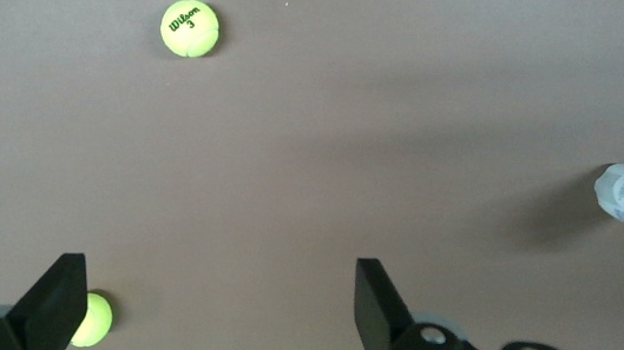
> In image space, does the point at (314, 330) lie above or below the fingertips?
Below
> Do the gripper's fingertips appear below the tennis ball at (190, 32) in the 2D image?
Yes
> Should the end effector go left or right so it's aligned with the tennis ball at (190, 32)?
Left
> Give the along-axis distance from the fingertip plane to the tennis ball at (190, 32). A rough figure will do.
37 cm
